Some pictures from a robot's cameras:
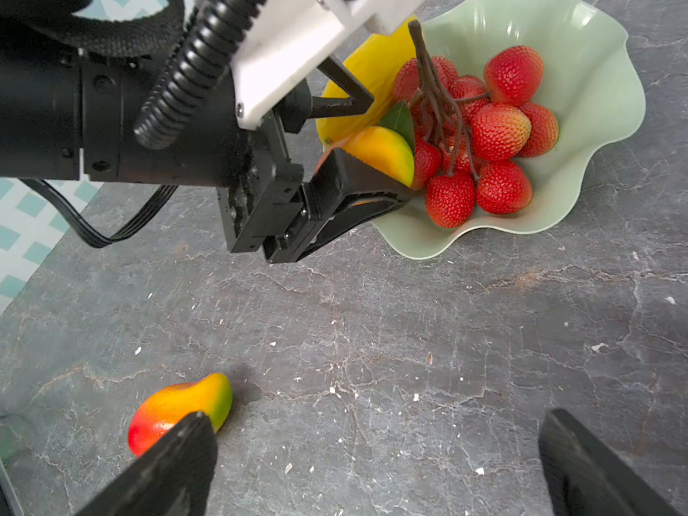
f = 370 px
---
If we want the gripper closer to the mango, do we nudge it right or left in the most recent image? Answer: left
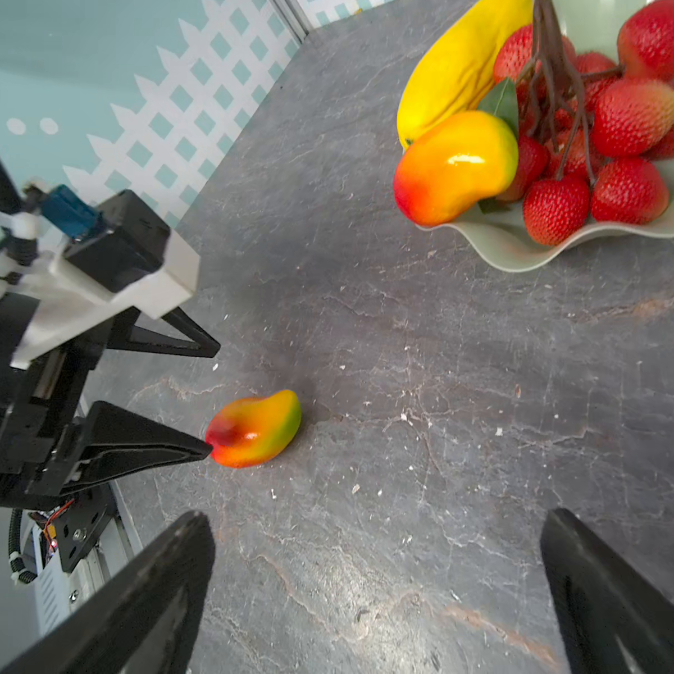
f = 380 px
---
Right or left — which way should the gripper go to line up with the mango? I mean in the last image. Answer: right
